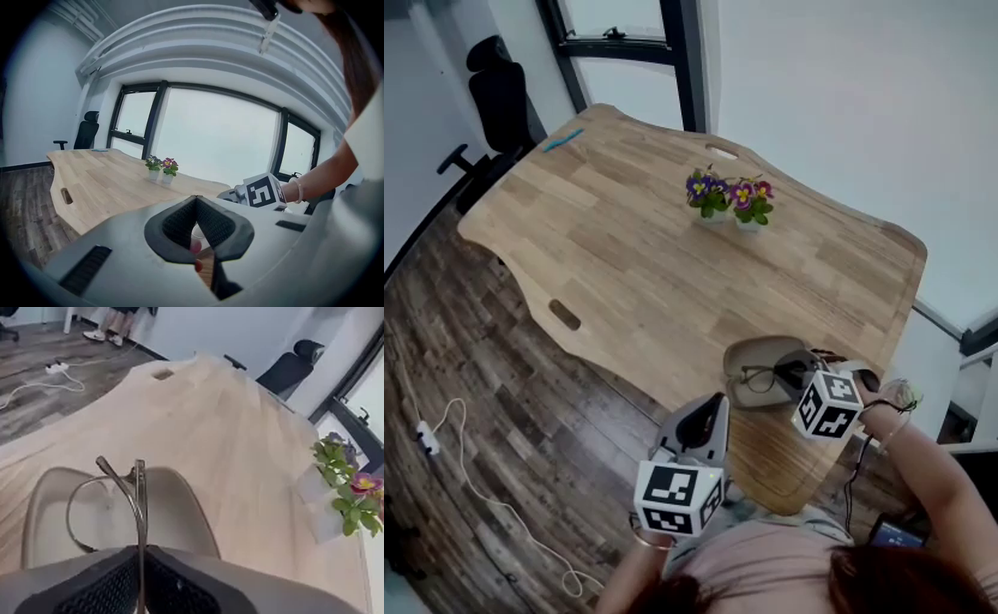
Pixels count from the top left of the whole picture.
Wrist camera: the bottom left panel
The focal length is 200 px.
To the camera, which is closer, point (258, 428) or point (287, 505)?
point (287, 505)

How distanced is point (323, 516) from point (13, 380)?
6.288 feet

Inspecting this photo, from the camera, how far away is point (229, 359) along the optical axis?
1764 millimetres

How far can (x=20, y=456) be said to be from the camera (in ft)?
0.548

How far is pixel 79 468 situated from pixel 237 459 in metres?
0.283

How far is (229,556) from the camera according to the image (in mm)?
231

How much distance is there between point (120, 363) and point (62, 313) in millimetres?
1504

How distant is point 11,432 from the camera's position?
2.828 ft

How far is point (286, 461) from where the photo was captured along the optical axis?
515 millimetres

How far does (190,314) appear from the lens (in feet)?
7.410

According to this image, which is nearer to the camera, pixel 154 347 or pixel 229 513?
pixel 229 513

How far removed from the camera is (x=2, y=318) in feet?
4.415

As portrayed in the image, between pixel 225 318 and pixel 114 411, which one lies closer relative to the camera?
pixel 114 411

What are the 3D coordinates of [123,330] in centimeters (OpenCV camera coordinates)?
(-89.9, -186.0, 239.4)

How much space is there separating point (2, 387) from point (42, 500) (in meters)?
1.611

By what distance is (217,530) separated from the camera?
247 millimetres

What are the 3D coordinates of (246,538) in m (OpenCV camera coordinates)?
(0.075, 0.103, 0.265)

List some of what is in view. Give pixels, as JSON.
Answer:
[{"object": "case", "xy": [181, 503]}, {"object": "glasses", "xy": [107, 489]}]
